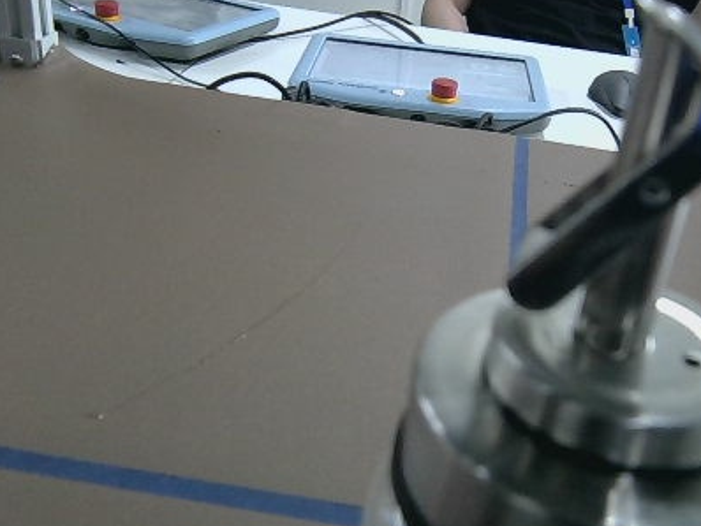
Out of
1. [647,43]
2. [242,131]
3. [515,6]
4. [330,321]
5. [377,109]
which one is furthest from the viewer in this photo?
[515,6]

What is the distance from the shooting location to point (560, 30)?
1526mm

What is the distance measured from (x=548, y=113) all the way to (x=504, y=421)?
2.761 feet

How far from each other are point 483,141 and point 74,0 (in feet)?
2.341

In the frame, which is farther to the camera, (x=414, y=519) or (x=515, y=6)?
(x=515, y=6)

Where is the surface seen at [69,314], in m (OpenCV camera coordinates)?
(-0.129, 0.024, 0.387)

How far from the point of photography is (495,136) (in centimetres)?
62.7

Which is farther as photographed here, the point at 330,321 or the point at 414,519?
the point at 330,321

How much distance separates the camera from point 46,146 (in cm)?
54.0

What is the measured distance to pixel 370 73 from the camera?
963 millimetres

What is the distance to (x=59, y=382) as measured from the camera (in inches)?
13.60

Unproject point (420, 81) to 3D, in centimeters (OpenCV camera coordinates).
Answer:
(8.2, -21.3, 95.4)

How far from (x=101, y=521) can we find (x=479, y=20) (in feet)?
4.930

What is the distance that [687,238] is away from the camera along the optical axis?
50.3 centimetres

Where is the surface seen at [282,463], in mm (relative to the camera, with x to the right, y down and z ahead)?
(-26, 77, 314)

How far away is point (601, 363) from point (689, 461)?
14mm

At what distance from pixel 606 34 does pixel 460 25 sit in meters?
0.285

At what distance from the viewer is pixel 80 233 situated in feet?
1.477

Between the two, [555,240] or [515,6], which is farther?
[515,6]

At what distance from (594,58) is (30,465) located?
110.4 cm

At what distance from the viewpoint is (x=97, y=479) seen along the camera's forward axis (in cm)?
30.1

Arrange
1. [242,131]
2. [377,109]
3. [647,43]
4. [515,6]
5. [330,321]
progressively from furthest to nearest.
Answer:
[515,6]
[377,109]
[242,131]
[330,321]
[647,43]

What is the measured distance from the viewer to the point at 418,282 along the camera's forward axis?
17.03 inches
